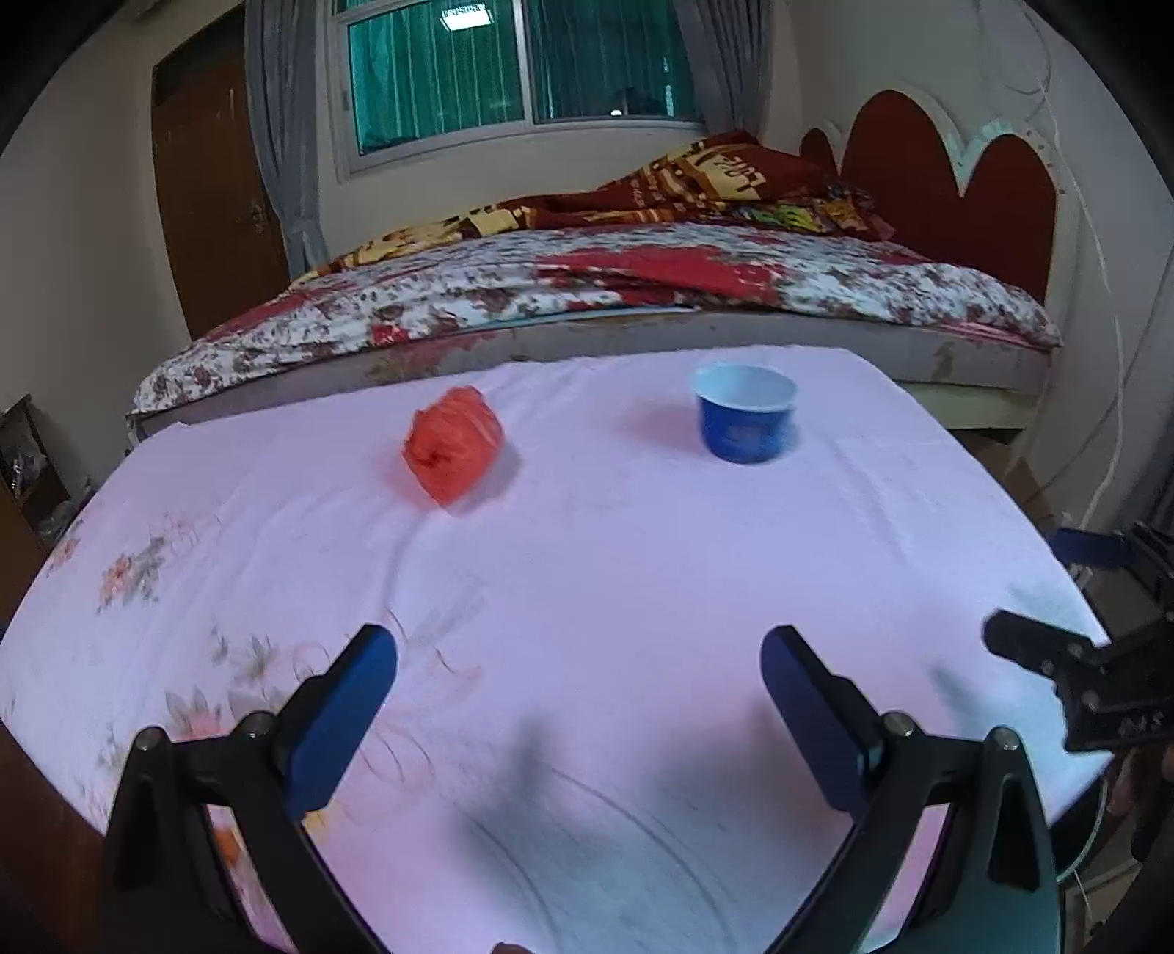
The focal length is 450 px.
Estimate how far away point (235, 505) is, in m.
0.338
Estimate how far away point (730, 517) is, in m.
0.276
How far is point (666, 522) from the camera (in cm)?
27.9
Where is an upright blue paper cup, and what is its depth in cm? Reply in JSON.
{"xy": [745, 413], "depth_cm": 28.7}
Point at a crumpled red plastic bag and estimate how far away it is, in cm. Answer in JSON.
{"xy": [452, 445], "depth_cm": 28.3}
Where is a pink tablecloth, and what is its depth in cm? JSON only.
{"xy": [588, 573], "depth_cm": 25.4}
